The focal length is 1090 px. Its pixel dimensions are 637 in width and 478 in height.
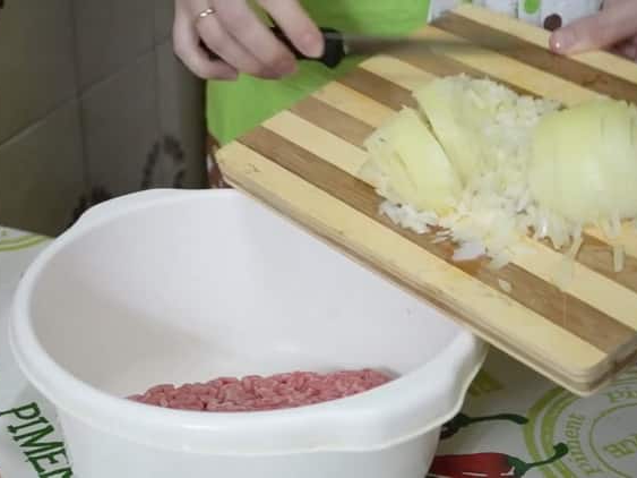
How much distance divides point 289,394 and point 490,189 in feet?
0.52

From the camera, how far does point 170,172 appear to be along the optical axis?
1507 mm

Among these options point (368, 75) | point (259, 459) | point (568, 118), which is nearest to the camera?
point (259, 459)

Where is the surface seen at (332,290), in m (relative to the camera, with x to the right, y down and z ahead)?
(0.01, 0.03, 0.68)

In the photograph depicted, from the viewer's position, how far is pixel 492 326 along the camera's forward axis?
1.73 feet

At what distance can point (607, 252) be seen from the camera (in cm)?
57

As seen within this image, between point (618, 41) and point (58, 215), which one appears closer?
point (618, 41)

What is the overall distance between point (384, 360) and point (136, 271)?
0.53ft

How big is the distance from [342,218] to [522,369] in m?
0.19

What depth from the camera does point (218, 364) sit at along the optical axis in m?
0.70

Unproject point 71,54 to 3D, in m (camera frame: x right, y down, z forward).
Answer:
(-0.28, -0.21, 1.24)

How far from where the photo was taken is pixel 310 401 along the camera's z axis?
0.59 m

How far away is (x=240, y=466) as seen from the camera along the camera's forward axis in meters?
0.51

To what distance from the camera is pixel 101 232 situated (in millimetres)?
657

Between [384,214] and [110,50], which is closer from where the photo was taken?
[384,214]

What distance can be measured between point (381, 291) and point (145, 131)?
845 mm

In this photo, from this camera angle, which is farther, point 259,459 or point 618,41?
point 618,41

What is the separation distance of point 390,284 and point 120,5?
2.69 ft

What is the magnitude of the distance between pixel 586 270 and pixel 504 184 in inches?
3.0

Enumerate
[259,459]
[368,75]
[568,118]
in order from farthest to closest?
[368,75] → [568,118] → [259,459]

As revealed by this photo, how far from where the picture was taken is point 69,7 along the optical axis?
123 centimetres

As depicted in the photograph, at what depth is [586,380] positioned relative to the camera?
0.50 meters

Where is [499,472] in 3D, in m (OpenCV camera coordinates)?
(0.10, 0.13, 0.63)
